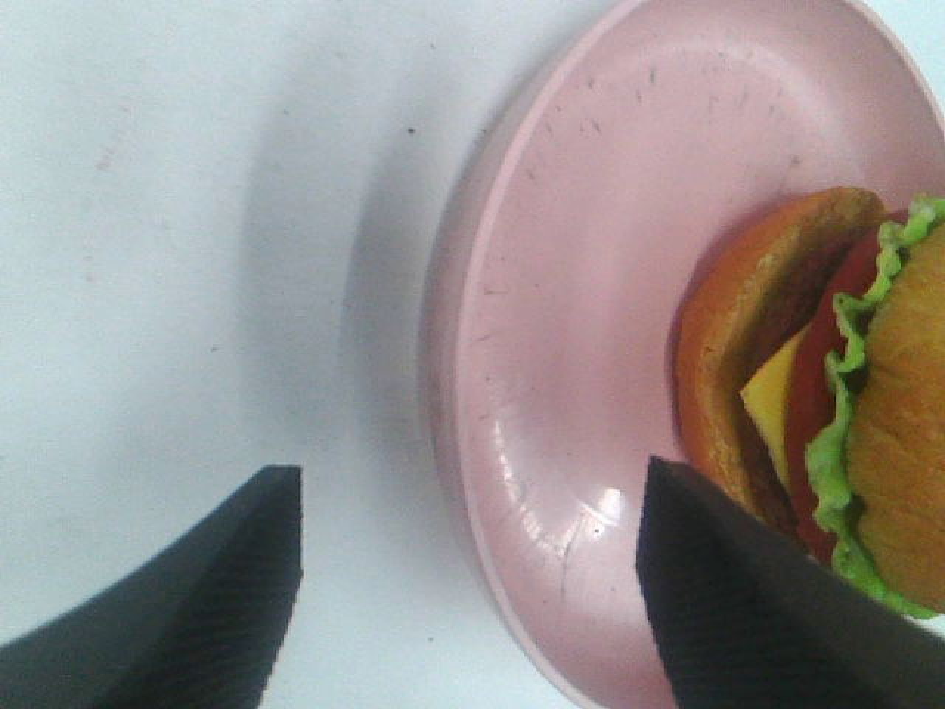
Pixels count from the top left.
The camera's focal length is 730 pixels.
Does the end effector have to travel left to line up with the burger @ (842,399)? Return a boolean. false
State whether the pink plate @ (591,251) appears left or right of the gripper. right
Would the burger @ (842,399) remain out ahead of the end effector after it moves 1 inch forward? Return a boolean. true
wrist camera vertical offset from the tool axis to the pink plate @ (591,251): 0.7 inches up
